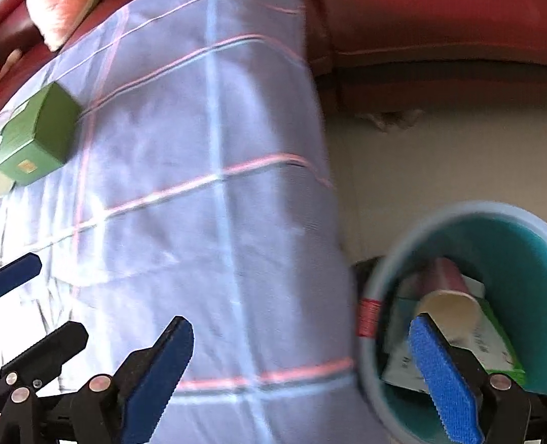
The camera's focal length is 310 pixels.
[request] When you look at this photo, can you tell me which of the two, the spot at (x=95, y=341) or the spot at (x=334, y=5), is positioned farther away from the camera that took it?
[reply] spot at (x=334, y=5)
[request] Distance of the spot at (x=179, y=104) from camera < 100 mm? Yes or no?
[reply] No
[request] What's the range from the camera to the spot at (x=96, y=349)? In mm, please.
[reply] 214
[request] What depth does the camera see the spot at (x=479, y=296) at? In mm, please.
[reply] 354
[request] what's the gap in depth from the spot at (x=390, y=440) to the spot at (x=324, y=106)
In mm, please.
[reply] 433
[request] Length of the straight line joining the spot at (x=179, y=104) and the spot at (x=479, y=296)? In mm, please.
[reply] 437
